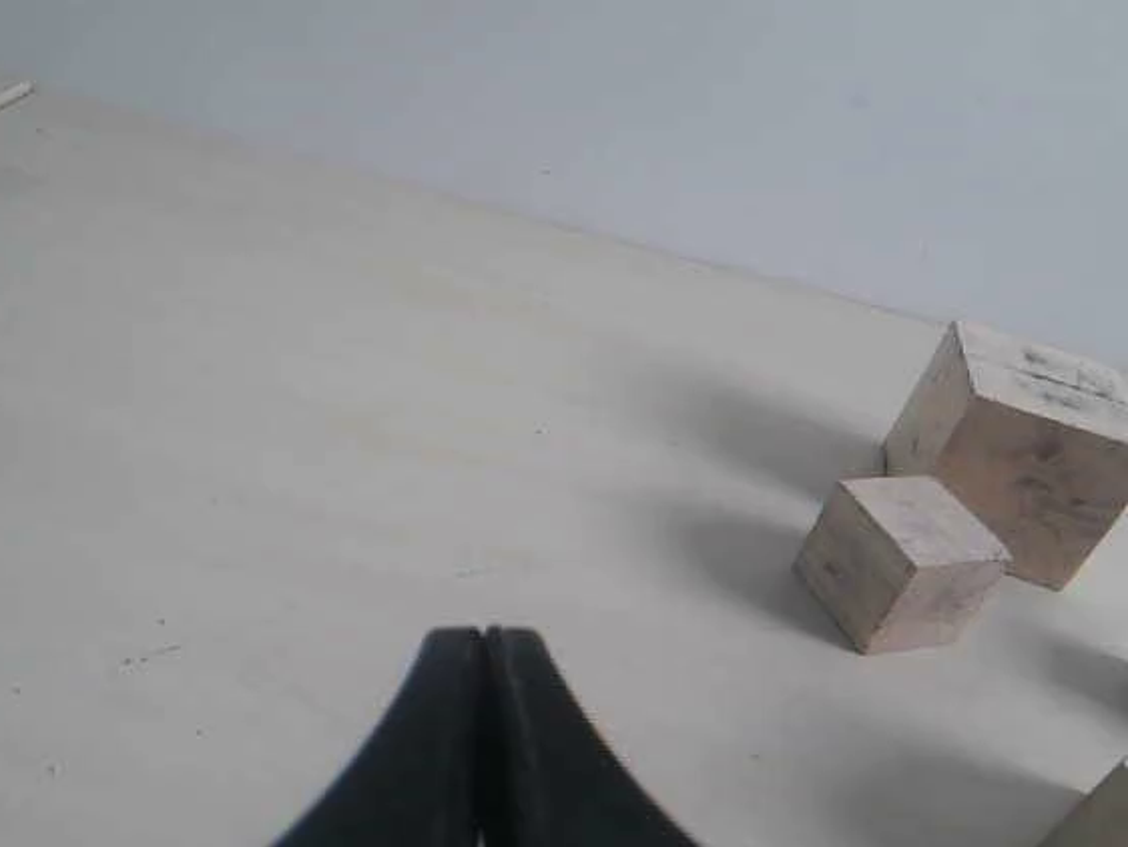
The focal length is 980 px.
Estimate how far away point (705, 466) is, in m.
0.469
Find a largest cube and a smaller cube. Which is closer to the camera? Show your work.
Largest cube: at (1016, 448), depth ≈ 40.7 cm
Smaller cube: at (898, 560), depth ≈ 35.6 cm
Comparison: 35.6 < 40.7
Answer: smaller cube
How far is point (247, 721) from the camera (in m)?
0.308
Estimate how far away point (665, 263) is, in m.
0.655
